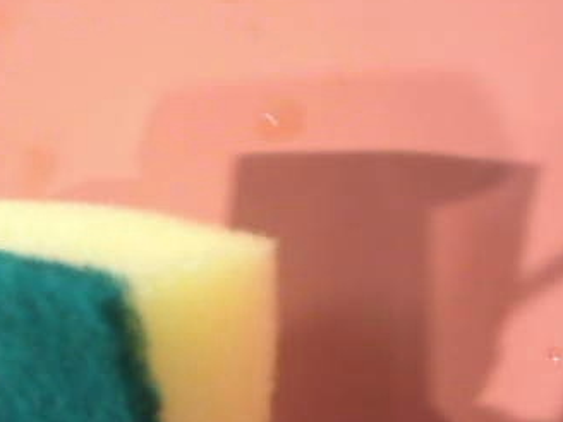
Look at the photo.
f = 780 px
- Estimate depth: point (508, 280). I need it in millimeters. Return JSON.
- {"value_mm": 148}
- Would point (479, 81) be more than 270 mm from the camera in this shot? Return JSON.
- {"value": false}
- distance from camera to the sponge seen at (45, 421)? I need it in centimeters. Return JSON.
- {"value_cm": 10.0}
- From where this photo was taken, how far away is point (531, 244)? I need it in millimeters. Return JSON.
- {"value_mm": 148}
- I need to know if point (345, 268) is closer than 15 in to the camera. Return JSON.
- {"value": true}
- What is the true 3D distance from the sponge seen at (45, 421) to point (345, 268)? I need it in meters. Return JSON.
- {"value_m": 0.083}
